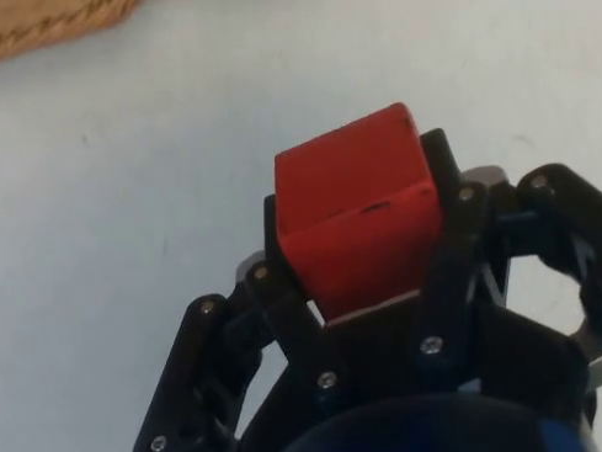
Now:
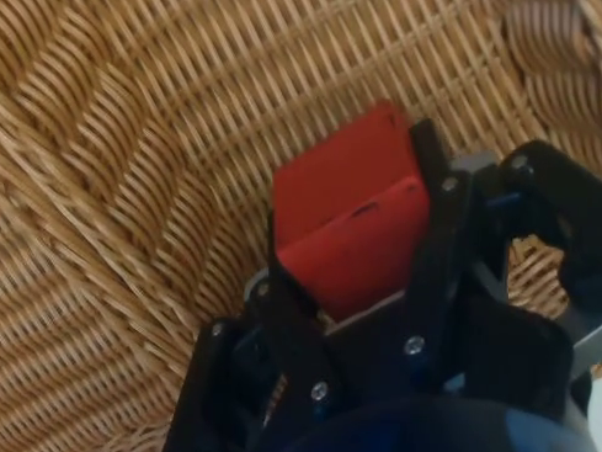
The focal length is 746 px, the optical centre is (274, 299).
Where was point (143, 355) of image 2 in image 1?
out of view
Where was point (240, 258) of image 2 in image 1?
out of view
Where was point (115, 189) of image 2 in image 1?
out of view
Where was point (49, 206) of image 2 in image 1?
out of view
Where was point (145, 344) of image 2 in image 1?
out of view
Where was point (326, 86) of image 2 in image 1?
out of view
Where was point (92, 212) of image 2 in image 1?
out of view
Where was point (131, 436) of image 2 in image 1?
out of view
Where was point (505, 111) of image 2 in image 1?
out of view
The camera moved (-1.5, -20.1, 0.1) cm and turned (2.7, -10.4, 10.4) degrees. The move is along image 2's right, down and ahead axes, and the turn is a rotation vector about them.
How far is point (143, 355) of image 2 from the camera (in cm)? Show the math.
In image 1: out of view, so can't triangulate
Depth by eye ≈ 30.9 cm
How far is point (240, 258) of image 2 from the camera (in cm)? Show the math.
In image 1: out of view, so can't triangulate
Depth by eye ≈ 33.2 cm
